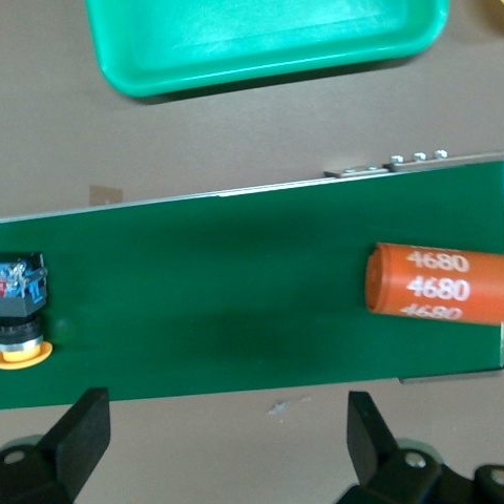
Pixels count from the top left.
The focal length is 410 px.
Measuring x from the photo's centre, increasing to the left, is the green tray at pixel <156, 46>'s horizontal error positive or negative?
positive

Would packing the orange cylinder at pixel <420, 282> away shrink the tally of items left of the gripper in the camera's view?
no

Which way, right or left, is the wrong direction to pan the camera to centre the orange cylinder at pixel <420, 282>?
left

